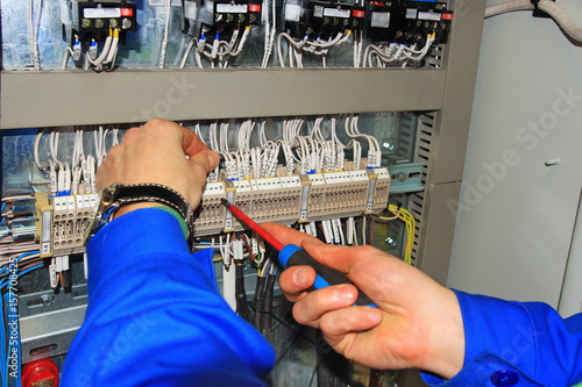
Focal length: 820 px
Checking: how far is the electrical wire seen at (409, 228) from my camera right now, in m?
1.116 metres
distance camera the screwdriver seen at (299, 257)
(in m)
0.803 metres
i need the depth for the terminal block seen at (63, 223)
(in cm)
88.8 centimetres
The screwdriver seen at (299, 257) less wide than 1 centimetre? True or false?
false
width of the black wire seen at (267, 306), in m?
0.014 metres
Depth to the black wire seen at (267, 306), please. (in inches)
41.6 inches
